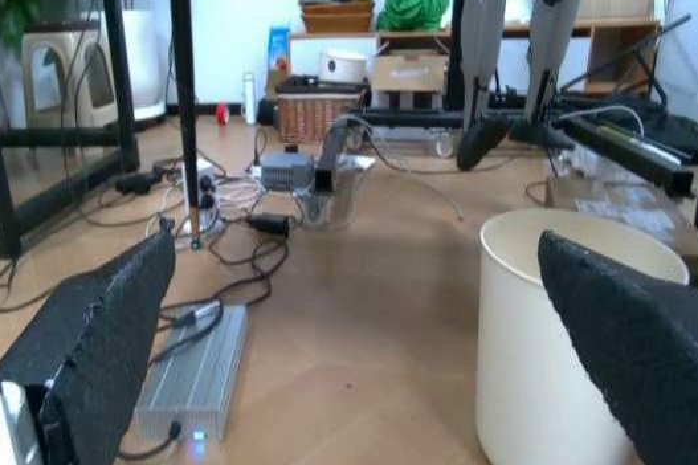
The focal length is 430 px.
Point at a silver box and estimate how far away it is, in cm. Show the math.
Position in the image: (190, 388)
Opposite edges: (156, 364), (235, 382)
Apparent size = √((235 - 156)² + (382 - 364)²) = 81 px
Physical size ≈ 14.2 cm
Distance = focal length · physical size / apparent size = 430 · 14.2 / 81 = 75.4 cm
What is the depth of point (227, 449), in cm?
66.4
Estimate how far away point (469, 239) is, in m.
1.239
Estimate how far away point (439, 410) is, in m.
0.717
